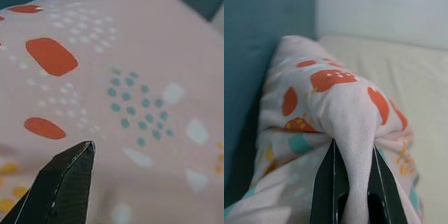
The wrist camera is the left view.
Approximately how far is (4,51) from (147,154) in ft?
0.343

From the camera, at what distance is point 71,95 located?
21.7 cm

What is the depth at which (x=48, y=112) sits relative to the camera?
7.86 inches

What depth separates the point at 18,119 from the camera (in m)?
0.184

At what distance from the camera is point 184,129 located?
0.842ft

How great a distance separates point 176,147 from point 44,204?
173mm

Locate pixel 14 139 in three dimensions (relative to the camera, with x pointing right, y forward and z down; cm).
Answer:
(-4.5, 17.6, 1.3)

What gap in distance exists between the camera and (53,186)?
0.086 meters

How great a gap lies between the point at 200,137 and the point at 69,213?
0.189 meters

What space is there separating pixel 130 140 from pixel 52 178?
138 millimetres

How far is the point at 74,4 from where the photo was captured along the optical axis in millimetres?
269

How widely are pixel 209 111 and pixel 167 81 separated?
0.045 m

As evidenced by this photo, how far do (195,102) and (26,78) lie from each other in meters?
0.135

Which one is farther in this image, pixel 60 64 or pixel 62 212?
pixel 60 64

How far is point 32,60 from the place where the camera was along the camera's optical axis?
0.212 meters

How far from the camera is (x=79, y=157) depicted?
102 mm

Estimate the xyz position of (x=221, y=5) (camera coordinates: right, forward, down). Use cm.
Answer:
(26.5, 80.7, -25.8)

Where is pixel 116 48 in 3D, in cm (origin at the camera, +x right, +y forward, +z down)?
(0.4, 25.6, -4.6)

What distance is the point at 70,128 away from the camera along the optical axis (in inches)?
8.04
